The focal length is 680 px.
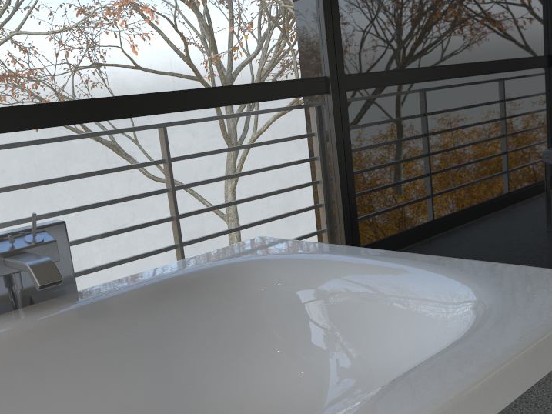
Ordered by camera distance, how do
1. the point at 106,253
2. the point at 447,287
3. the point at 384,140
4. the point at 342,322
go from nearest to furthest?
the point at 447,287, the point at 342,322, the point at 384,140, the point at 106,253

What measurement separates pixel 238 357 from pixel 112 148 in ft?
51.6

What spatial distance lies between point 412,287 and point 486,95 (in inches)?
59.6

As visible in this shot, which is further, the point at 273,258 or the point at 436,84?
the point at 436,84

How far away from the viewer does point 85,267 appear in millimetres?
4201

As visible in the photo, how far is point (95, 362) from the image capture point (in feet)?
6.19

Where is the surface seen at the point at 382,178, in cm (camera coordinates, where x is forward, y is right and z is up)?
(360, 56, 15)

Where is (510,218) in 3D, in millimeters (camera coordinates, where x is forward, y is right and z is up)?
(3106, 1073, -55)

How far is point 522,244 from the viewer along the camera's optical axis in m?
3.08

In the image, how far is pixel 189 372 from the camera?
80.5 inches

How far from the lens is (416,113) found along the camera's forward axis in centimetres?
337

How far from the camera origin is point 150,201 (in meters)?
4.57

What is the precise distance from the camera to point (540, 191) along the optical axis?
2.98m

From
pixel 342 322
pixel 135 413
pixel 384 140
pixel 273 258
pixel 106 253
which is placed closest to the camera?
pixel 135 413

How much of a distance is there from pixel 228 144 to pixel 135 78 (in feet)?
44.0

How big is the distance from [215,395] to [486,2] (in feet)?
6.77

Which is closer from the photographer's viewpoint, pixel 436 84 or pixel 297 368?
pixel 297 368

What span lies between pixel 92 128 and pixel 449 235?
232 cm

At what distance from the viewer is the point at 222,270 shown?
7.23 feet

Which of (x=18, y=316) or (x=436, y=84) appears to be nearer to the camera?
(x=18, y=316)

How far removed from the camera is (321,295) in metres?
2.10

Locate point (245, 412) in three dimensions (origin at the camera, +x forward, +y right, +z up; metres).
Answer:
(2.03, -0.09, -0.61)

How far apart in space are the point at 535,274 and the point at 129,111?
1.79m
